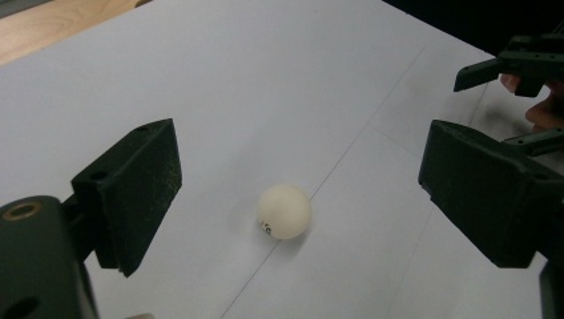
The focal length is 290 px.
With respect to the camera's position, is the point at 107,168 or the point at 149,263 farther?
the point at 149,263

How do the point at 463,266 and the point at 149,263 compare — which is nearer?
the point at 149,263

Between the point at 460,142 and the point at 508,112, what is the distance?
0.35 m

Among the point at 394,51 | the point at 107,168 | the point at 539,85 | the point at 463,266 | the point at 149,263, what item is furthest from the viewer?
the point at 394,51

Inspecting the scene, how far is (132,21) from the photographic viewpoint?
0.33m

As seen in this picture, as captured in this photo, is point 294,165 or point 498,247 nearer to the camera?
point 498,247

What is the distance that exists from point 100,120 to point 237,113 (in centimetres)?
12.0

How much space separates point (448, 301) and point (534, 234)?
0.615 feet

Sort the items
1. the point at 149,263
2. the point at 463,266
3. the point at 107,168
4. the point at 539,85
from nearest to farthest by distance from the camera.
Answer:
the point at 107,168 < the point at 149,263 < the point at 463,266 < the point at 539,85

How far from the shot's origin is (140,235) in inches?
2.95

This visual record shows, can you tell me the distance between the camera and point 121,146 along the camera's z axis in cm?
7.8

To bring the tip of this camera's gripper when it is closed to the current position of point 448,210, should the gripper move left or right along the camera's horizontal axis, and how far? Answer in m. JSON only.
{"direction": "right", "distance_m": 0.047}

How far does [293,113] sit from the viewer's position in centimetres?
29.4

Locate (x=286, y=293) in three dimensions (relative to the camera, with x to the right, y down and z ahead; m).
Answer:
(0.003, 0.094, 0.201)

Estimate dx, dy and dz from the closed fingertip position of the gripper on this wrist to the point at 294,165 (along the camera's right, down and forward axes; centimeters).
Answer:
(0.7, 1.0, 15.3)

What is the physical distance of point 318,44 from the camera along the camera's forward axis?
365 mm

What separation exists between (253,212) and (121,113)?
0.494 feet

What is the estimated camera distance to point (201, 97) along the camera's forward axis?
0.28 meters

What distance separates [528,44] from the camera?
27.2 cm

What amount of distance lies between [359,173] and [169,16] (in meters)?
0.29

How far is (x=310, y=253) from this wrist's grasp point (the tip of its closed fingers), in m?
0.14

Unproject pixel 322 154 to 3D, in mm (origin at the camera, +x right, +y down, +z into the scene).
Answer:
(38, -4, 272)

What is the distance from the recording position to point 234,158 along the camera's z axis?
0.25 meters

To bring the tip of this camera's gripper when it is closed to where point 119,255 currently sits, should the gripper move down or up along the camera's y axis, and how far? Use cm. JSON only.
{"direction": "down", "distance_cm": 2.8}

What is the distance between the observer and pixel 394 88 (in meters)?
0.34

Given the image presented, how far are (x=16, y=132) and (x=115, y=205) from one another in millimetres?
248

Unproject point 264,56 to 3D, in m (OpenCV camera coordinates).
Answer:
(-0.021, -0.120, 0.335)
